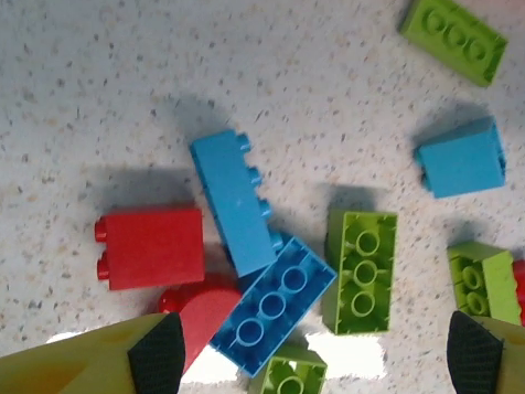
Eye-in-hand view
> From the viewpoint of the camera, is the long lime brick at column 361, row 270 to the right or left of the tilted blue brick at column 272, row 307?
Right.
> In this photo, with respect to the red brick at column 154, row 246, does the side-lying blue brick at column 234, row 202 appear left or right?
Right.
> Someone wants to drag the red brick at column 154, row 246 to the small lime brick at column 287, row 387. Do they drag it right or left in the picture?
Right.
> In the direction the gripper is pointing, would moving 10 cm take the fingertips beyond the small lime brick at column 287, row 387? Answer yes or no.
Yes.
